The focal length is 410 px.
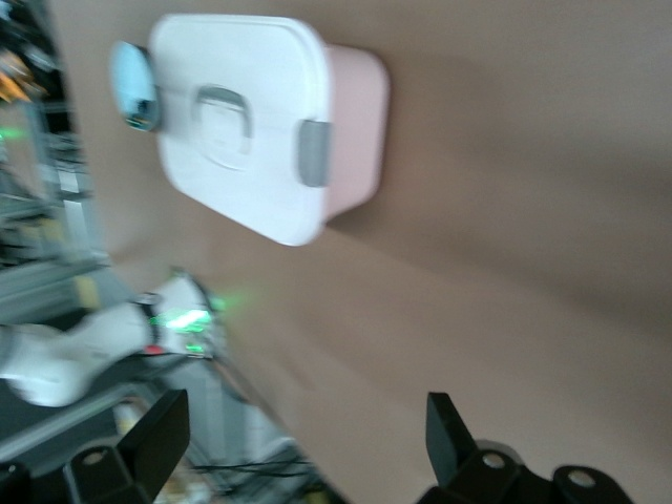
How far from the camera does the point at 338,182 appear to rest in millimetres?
468

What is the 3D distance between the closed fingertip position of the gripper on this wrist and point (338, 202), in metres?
0.35

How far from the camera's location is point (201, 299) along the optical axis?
1002mm

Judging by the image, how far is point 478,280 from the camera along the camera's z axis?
49.2 cm

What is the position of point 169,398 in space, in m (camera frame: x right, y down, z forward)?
(-0.058, 0.049, 0.138)

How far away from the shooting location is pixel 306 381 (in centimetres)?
81.5

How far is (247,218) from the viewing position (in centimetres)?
51.3

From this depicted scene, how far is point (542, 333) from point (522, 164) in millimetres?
191

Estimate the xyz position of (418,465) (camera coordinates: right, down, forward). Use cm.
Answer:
(13.0, 34.7, 66.1)

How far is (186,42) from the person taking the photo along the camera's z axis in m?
0.49

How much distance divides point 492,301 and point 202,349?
800 millimetres

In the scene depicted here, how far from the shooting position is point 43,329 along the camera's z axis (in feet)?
2.58

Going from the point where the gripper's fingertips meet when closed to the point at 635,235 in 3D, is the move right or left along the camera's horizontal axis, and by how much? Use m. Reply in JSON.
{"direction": "right", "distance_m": 0.284}

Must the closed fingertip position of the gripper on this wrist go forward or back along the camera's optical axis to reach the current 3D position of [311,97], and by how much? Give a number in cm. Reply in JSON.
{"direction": "forward", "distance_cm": 22.1}

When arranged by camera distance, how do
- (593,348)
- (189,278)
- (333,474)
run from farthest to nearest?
(189,278) > (333,474) > (593,348)

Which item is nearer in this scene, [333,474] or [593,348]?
[593,348]

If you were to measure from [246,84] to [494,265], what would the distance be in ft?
1.13

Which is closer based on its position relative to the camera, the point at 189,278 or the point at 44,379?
the point at 44,379

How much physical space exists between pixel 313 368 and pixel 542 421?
1.370ft

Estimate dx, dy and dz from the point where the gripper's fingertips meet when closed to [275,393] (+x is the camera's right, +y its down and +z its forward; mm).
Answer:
(-131, 255, 749)

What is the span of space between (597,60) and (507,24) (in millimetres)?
91

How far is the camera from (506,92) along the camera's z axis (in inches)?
16.10

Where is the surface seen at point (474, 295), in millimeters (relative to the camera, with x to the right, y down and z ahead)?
(167, 52, 501)

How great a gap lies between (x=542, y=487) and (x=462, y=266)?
0.41 meters

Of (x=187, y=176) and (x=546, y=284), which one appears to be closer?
(x=546, y=284)

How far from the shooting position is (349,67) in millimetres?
430

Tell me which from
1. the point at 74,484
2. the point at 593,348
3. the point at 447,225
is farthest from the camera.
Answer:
the point at 447,225
